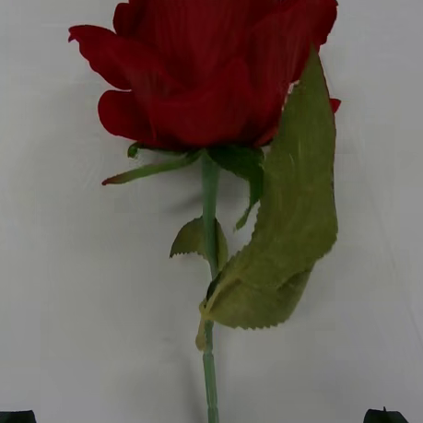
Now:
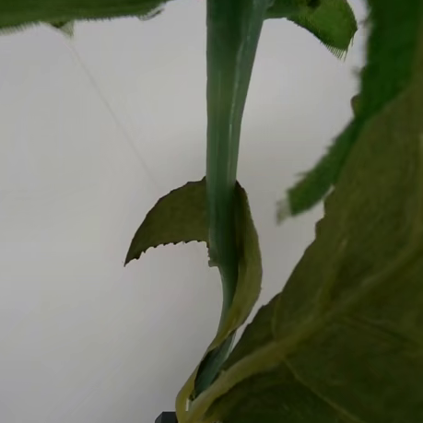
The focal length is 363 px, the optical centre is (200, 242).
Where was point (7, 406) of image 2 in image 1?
[96, 286]
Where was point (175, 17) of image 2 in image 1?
out of view
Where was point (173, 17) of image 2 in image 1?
out of view
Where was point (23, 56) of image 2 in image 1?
out of view
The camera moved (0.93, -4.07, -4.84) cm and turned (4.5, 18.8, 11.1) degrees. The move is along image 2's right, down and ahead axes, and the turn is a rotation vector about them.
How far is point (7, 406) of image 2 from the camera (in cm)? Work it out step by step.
Match in image 1: (96, 286)
Lens distortion: small
With the camera's turn undone = (96, 286) rotated by (-4.5, -18.8, -11.1) degrees = (-38, 361)
Shift in x = -38 - 7 = -45 px
Pixels from centre = -38 - 200 = -238 px
Depth = (focal length * move right - pixels from centre * move ahead) / shift = (363 * 0.93 - (-238) * (-4.84)) / (-45) = (337.59 - 1151.92) / (-45) = -814.33 / (-45) = 18.1 cm
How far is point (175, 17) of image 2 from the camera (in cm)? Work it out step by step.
Match in image 1: out of view, so can't triangulate
Estimated depth ≈ 23.3 cm
